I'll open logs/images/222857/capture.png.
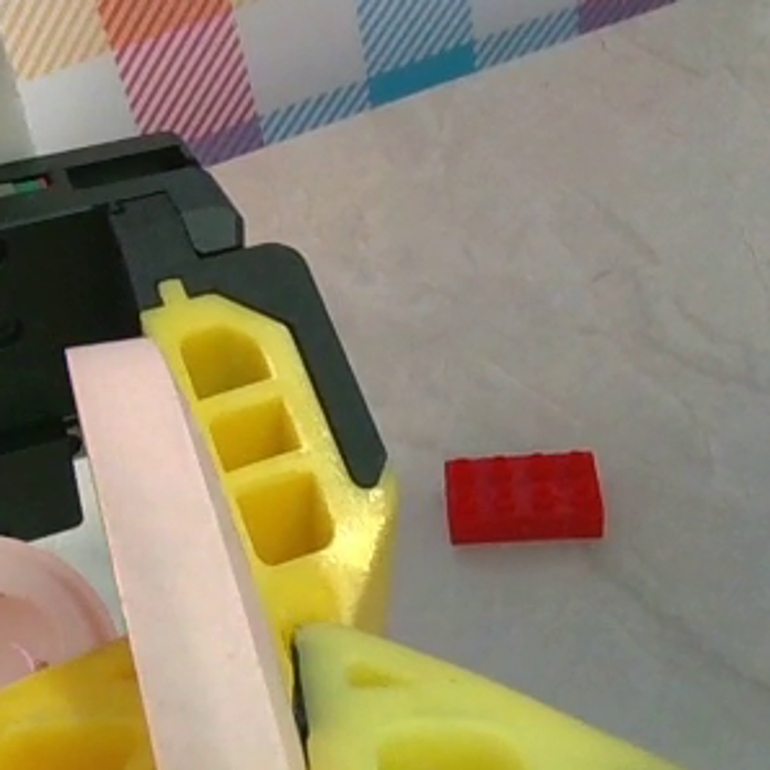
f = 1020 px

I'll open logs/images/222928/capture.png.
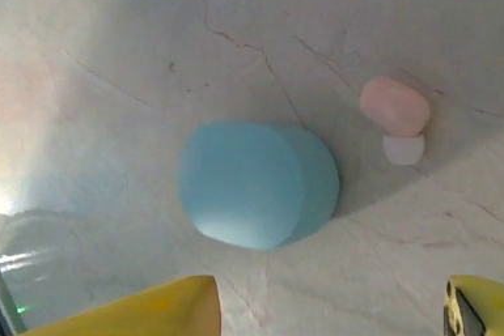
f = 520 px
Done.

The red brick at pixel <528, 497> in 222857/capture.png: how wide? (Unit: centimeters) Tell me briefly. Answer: About 3.8 cm, judging by the image.
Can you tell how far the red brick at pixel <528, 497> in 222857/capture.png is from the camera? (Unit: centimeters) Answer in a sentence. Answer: The depth is 42.5 cm.
